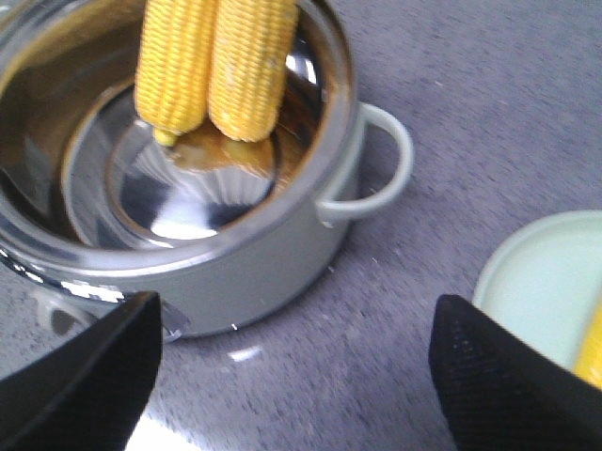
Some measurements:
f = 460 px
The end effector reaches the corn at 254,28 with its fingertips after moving 3 cm left, 7 cm up and 19 cm forward.
